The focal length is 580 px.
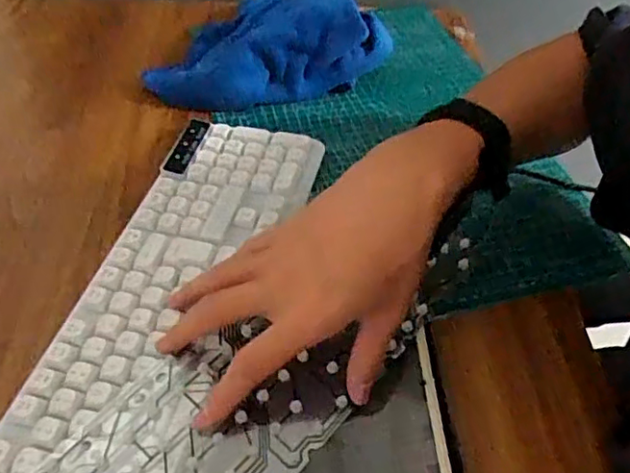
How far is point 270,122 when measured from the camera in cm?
58.9

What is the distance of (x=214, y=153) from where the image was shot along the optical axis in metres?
0.51

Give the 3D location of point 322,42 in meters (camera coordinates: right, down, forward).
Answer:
(0.008, -0.195, 0.583)

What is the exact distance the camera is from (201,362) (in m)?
0.37

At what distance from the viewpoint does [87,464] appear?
1.075 ft

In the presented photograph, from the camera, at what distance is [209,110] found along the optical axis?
58.6 cm

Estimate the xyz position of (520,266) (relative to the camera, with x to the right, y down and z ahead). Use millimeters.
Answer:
(161, 23, 459)

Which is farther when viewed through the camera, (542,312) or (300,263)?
(542,312)

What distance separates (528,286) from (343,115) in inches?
10.02

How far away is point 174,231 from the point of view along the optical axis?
1.493 feet

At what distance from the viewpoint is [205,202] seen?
47.2cm

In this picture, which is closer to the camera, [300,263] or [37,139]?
[300,263]

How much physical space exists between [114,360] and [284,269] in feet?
0.43

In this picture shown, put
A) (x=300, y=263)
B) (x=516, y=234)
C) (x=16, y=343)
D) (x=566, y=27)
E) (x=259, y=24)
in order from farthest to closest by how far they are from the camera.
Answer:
1. (x=566, y=27)
2. (x=259, y=24)
3. (x=516, y=234)
4. (x=16, y=343)
5. (x=300, y=263)

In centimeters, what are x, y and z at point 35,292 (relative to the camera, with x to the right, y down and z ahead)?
(-20.0, 4.0, 41.8)

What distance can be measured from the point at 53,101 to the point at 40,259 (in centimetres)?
26.1

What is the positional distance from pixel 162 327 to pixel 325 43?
338mm

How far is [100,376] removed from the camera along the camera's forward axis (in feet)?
1.22

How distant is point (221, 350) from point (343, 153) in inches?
9.70

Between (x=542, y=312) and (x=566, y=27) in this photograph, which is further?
(x=566, y=27)

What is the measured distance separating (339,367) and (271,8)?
1.233ft

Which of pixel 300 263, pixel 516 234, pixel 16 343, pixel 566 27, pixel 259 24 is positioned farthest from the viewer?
pixel 566 27

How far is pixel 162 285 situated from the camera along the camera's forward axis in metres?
0.42
